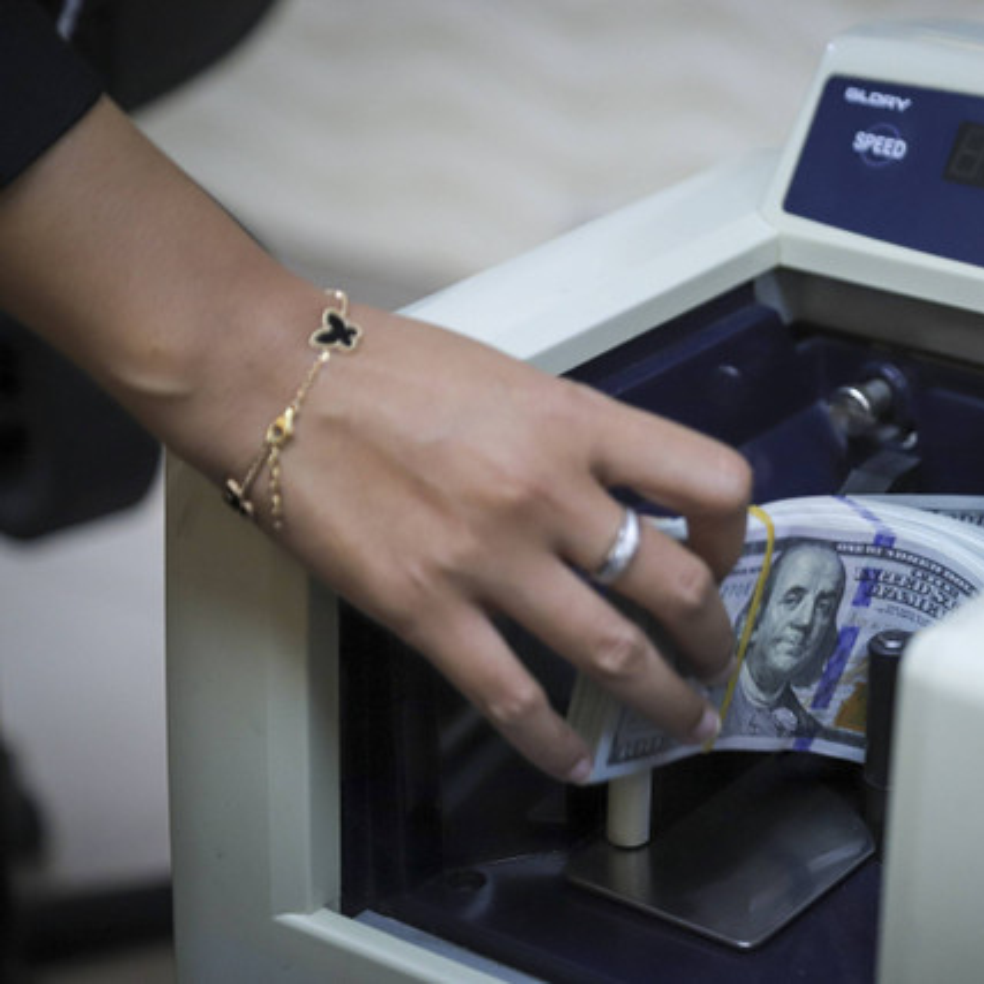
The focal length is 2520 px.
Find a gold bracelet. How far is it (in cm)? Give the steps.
Pixel: (286, 422)
Edges: (243, 515), (346, 296)
Size in the image = sqrt((346 - 243)^2 + (515 - 296)^2) = 242 px
True size ≈ 5.9 cm
Depth = focal length * true size / size in the image = 2520 * 5.9 / 242 = 61.4 cm
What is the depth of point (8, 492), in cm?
90.8
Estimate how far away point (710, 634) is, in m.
0.63
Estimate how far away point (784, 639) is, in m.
0.68
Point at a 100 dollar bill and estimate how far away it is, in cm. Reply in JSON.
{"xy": [814, 623], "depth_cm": 68.3}
